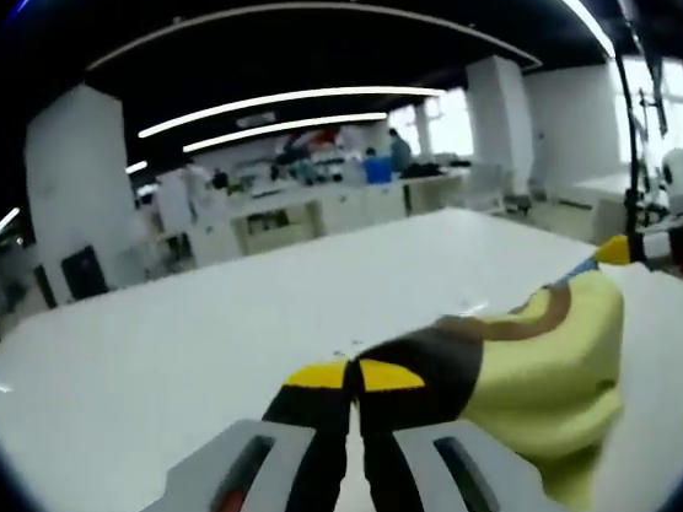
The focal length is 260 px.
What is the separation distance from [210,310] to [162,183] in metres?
1.84

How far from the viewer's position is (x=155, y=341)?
420 mm

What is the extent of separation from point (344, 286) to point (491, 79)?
4.46 meters

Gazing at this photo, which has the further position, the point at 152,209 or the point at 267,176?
the point at 267,176

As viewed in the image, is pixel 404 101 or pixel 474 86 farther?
pixel 404 101

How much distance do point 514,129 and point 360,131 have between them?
12.035 feet

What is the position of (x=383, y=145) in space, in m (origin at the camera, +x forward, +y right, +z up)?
(5.738, 0.990, 2.609)

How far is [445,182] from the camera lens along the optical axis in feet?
9.19

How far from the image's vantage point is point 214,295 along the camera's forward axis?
1.977ft

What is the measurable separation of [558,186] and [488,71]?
2209 mm

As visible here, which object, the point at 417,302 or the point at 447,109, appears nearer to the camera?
the point at 417,302

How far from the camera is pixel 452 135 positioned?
15.291 ft

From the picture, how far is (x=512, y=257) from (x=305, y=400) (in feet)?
2.00

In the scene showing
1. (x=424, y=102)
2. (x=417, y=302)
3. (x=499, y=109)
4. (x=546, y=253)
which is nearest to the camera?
(x=417, y=302)

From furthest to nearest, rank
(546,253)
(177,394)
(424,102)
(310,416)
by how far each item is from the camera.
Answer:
(424,102) → (546,253) → (177,394) → (310,416)

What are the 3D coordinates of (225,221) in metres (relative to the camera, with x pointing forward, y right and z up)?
(1.937, -0.930, 0.270)

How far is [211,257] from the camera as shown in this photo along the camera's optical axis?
6.410ft

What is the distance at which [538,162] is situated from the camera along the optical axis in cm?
315.5

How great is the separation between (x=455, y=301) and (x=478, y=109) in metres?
4.54

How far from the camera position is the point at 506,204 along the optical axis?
2.81m

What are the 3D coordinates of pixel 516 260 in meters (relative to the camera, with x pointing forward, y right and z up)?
(0.501, 0.399, -0.014)

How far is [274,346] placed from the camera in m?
0.39

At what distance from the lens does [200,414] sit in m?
0.26
